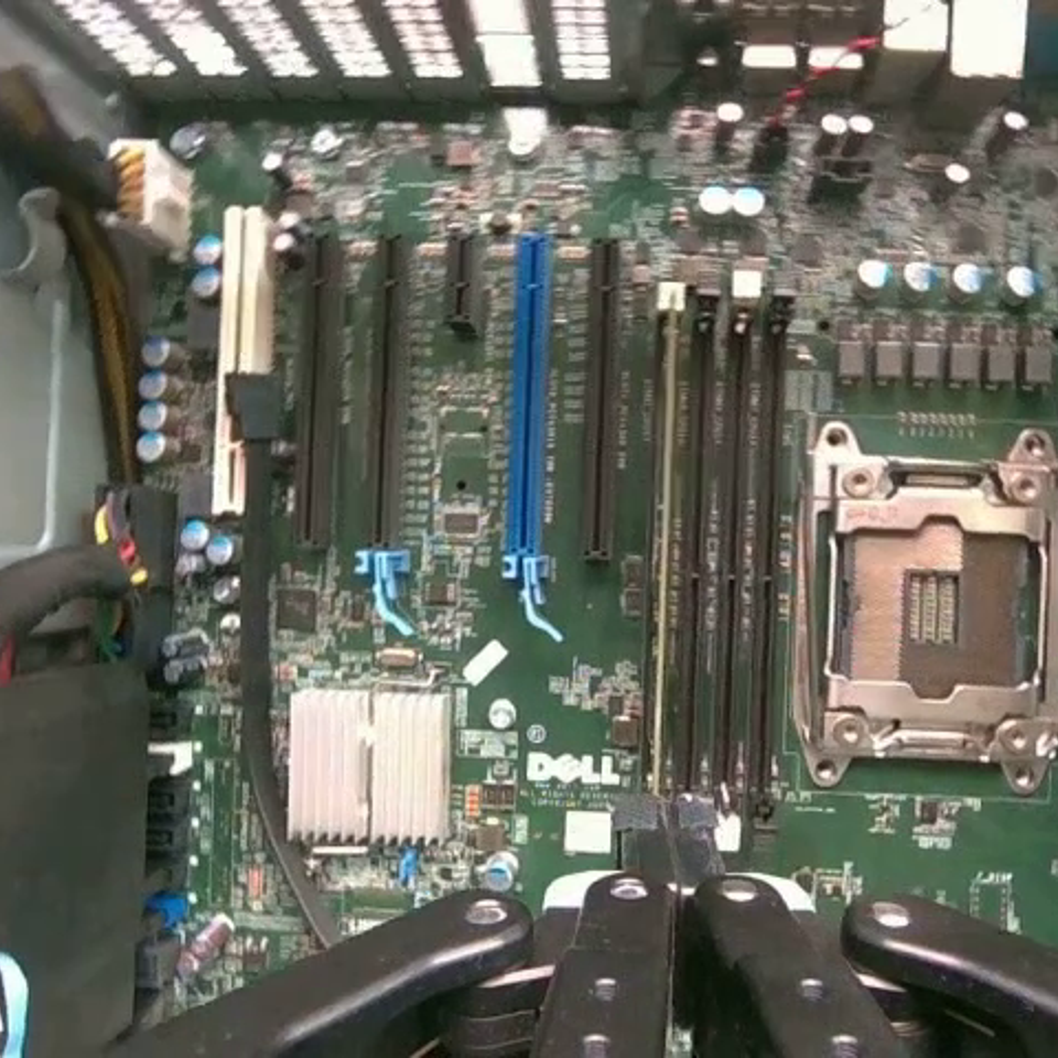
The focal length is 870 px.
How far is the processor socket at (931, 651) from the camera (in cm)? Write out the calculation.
Physical size ≈ 8.3 cm
Opposite edges: (929, 756), (937, 461)
Apparent size = √((937 − 929)² + (756 − 461)²) = 295 px
Distance from the camera = focal length × physical size / apparent size = 870 × 8.3 / 295 = 24.5 cm
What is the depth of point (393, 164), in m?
0.255
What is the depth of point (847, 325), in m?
0.249
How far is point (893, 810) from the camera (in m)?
0.248
